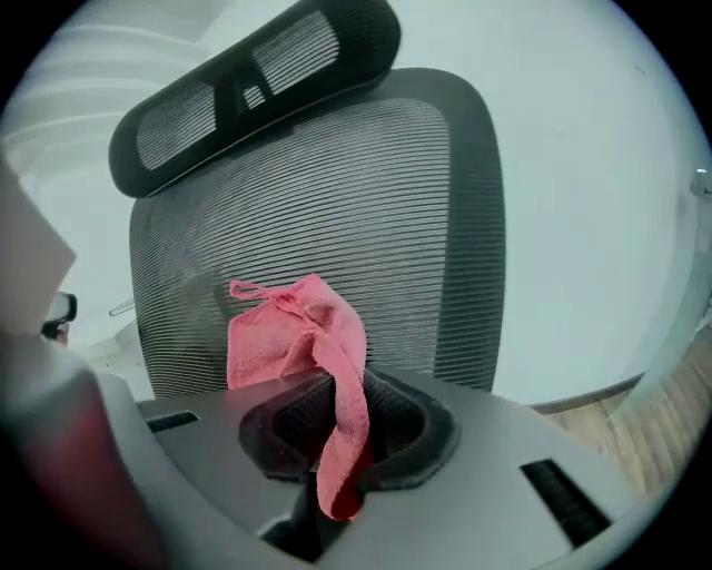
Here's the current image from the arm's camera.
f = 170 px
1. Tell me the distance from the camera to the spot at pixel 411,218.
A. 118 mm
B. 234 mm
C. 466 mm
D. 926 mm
A. 118 mm
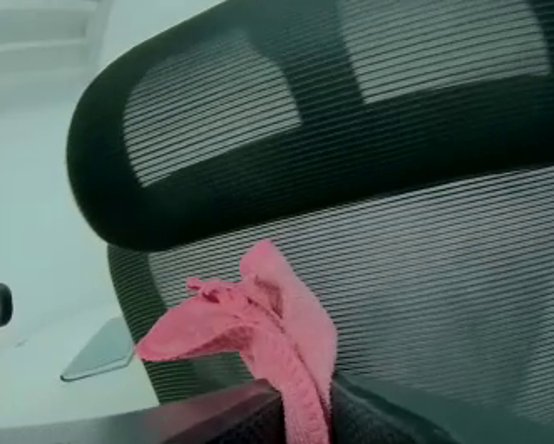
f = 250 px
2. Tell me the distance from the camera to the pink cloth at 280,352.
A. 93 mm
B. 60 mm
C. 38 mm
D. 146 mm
A. 93 mm
